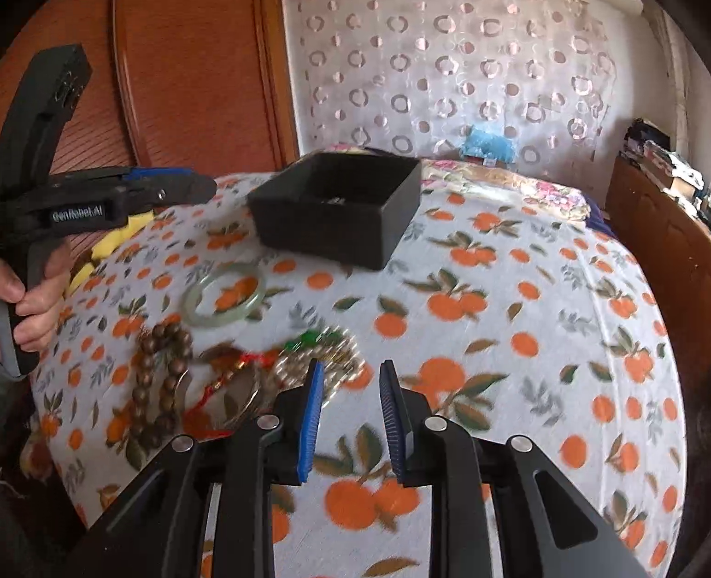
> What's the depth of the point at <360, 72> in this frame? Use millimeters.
1617
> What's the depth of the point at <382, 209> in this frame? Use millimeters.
187
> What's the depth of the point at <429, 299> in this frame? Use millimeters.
200
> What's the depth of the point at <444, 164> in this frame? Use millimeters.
1217
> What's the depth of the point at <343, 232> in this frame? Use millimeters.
212
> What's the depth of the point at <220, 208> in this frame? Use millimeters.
352
